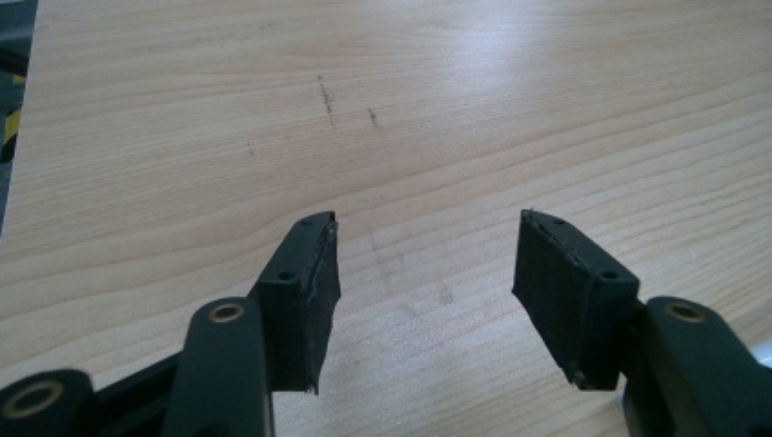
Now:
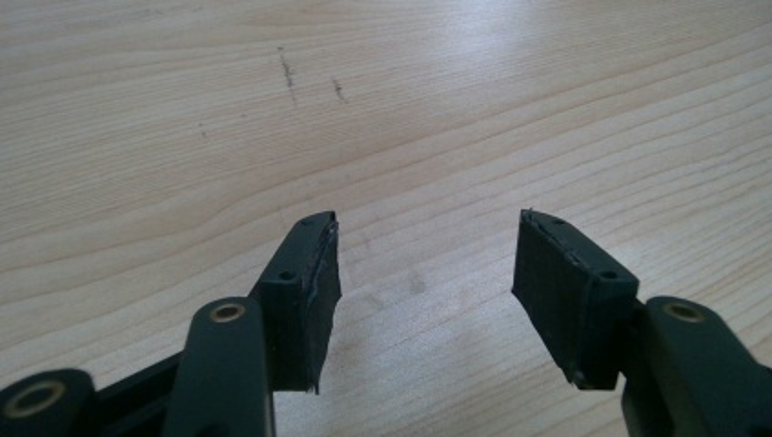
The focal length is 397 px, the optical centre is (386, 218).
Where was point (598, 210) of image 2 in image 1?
[607, 235]
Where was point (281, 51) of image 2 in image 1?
[320, 80]
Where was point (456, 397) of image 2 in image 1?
[481, 398]
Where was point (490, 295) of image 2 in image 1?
[511, 308]
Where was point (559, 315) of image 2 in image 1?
on the gripper
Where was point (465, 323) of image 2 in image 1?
[489, 332]
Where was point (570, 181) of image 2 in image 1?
[582, 208]
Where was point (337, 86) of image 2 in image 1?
[372, 114]
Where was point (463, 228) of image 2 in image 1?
[486, 247]
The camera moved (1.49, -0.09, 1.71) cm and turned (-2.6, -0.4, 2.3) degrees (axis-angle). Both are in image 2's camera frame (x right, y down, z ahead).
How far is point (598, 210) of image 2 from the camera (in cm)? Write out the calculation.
In image 1: (607, 235)
Lens distortion: small
With the camera's turn undone = (607, 235) rotated by (2.6, 0.4, -2.3) degrees = (611, 208)
Parallax in x = 611 − 598 = 13 px
Pixels from centre = 611 − 386 = 225 px
Depth = (focal length × move right − pixels from centre × move ahead) / parallax = (397 × 1.49 − 225 × 1.71) / 13 = (591.53 − 384.75) / 13 = 206.78 / 13 = 15.9 cm
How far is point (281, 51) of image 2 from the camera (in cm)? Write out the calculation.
In image 1: (320, 80)
Lens distortion: small
With the camera's turn undone = (320, 80) rotated by (2.6, 0.4, -2.3) degrees = (316, 62)
Parallax in x = 316 − 281 = 35 px
Pixels from centre = 316 − 386 = -70 px
Depth = (focal length × move right − pixels from centre × move ahead) / parallax = (397 × 1.49 − (-70) × 1.71) / 35 = (591.53 − (-119.7)) / 35 = 711.23 / 35 = 20.3 cm
